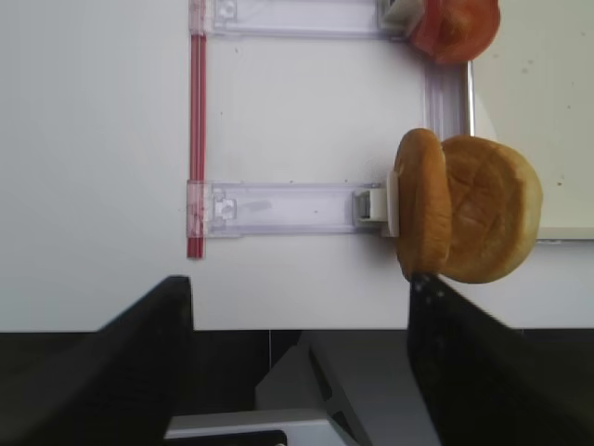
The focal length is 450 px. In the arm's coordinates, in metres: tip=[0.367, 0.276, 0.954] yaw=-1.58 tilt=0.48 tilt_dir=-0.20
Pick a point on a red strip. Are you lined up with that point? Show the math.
Red strip: at (197, 138)
Spot straight below the gripper: (270, 269)
Offset right in the picture: about -0.050 m
Offset up in the picture: about 0.090 m
Picture right, in the arm's axes = (cos(yaw), sin(yaw)) = (cos(-1.58), sin(-1.58)) = (-0.009, -1.000)
Picture up, in the arm's axes = (-sin(yaw), cos(yaw)) = (1.000, -0.009)
Move = offset right * picture right + offset up * picture up = -0.050 * (-0.009, -1.000) + 0.090 * (1.000, -0.009) = (0.090, 0.049) m
New position = tip + move = (0.367, 0.276) + (0.090, 0.049) = (0.457, 0.325) m
Distance to move = sqrt(0.090^2 + 0.049^2) = 0.102 m
Lined up (within 0.02 m)? 0.102 >= 0.02, so no
